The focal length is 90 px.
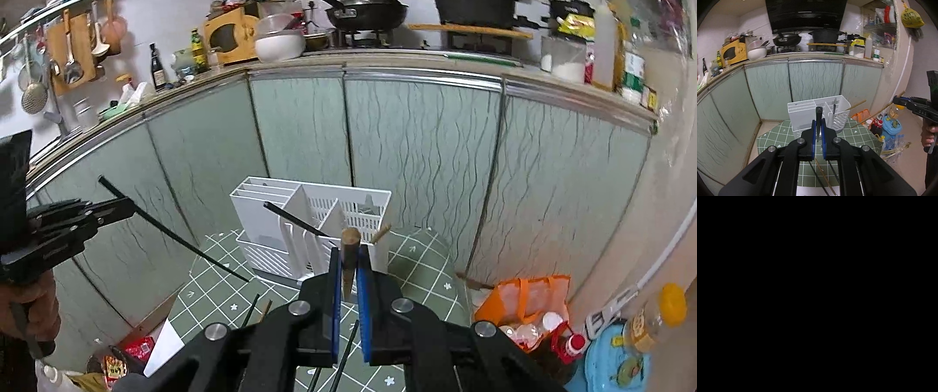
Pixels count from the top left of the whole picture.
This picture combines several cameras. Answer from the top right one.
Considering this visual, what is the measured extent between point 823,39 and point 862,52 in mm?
402

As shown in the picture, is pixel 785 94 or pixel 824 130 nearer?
pixel 824 130

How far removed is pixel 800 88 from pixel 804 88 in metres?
0.034

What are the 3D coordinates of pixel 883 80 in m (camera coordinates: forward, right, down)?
(0.759, 0.668, -0.199)

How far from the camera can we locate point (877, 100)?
883 millimetres

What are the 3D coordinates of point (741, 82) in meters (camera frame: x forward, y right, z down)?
(0.624, -0.695, -0.169)

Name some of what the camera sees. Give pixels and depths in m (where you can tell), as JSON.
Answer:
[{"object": "black chopstick", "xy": [818, 114]}, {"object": "white utensil holder", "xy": [801, 117], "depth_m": 0.336}, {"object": "green checked cloth", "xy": [781, 135], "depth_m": 0.423}]

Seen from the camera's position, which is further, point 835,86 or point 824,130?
point 835,86

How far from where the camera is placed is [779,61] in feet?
2.153

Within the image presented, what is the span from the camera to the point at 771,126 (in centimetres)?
101.4

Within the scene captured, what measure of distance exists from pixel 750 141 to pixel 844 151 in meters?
1.041

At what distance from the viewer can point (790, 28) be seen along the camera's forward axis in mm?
902

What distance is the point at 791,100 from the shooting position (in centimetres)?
87.0

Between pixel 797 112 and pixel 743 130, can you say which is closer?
pixel 797 112

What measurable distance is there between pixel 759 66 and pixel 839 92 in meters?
0.779

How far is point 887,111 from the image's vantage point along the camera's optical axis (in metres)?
0.803

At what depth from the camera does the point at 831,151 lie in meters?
0.069

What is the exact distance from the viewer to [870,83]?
2.666 ft
